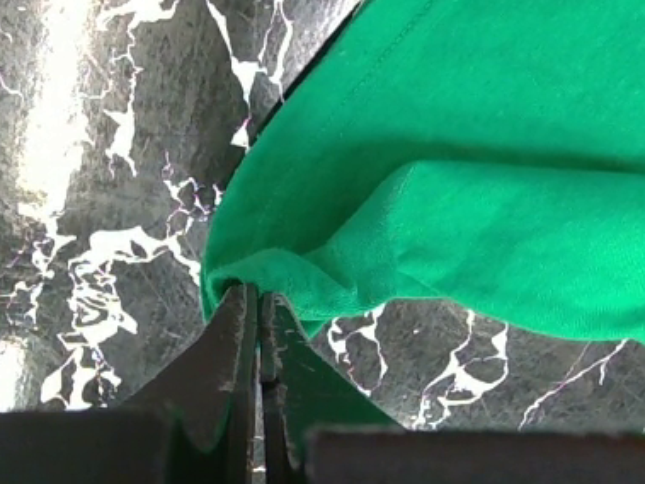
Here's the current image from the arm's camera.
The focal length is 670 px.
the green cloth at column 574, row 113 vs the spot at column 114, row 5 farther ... the green cloth at column 574, row 113
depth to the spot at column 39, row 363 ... 9 in
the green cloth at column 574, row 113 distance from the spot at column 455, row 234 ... 2 in
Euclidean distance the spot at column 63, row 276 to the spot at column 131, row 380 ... 2 in
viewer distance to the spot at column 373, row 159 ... 8 in
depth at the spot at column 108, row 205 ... 8 in
